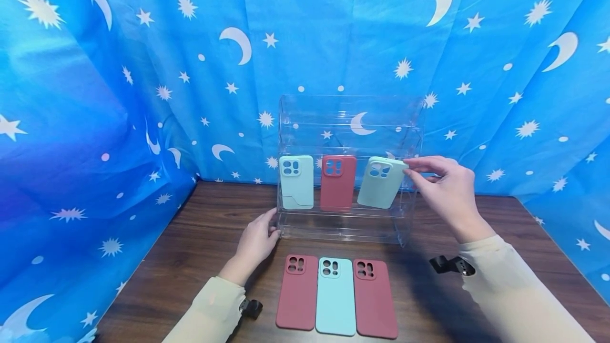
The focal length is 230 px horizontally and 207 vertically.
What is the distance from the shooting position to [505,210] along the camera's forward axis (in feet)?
2.138

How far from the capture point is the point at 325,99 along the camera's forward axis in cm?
53.3

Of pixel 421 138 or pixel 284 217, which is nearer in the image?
pixel 421 138

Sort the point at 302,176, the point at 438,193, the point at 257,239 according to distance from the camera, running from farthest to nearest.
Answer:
the point at 302,176 → the point at 257,239 → the point at 438,193

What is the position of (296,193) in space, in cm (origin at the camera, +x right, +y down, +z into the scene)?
(-1.2, 5.8, 54.4)

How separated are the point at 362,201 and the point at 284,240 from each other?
0.226 meters

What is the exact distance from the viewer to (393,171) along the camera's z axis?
44.6 cm

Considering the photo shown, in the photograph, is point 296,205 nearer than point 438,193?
No

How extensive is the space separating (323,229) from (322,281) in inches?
5.96

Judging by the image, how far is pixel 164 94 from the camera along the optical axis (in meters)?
0.556

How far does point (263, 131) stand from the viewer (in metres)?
0.613

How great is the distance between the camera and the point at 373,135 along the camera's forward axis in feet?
1.937

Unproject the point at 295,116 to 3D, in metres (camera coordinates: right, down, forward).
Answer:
(-0.016, -0.153, 0.576)

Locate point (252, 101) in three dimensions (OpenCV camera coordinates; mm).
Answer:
(-120, -189, 559)

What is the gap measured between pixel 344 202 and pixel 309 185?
9.6 centimetres

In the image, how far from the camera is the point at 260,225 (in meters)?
0.491

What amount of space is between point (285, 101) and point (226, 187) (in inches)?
16.12

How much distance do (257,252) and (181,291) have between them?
0.685ft

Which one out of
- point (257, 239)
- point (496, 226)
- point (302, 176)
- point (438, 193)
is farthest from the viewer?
point (496, 226)

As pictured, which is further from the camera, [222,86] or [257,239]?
[222,86]

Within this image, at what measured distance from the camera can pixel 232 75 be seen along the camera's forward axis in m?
0.522

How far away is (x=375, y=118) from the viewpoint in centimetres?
55.3

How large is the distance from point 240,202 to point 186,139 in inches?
10.28
